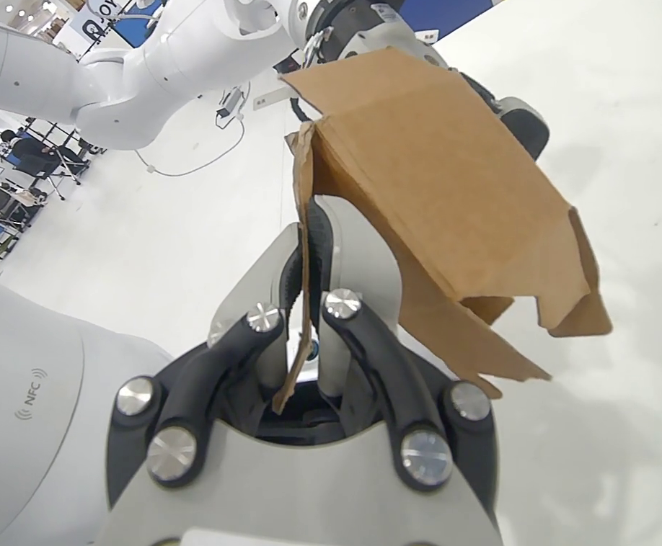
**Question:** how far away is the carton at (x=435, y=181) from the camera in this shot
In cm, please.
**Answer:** 11.9

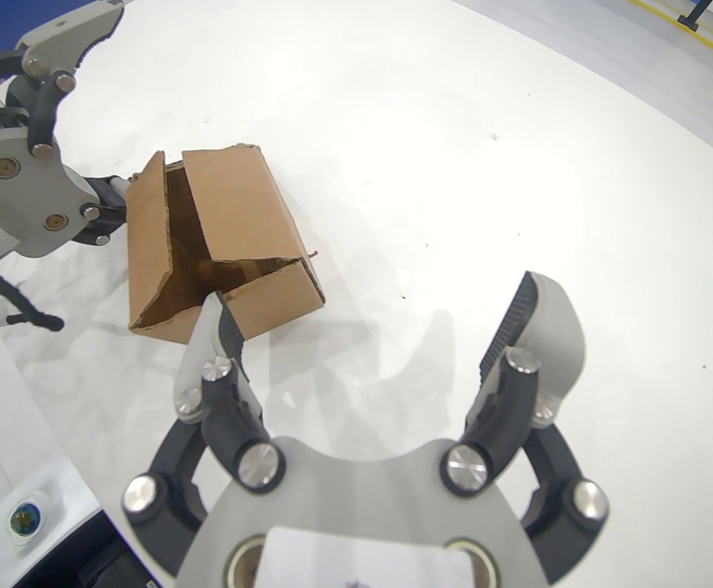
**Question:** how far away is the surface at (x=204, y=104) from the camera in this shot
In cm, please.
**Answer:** 26.8

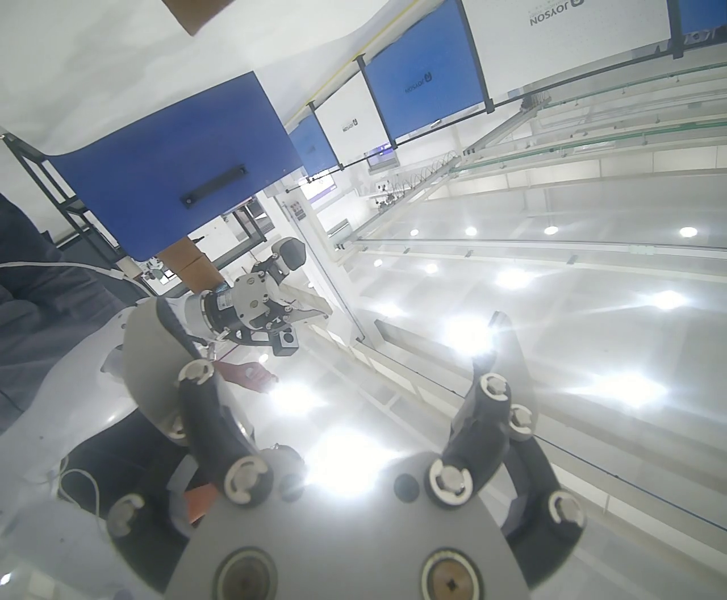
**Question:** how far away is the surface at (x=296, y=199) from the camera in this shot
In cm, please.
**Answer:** 622.3

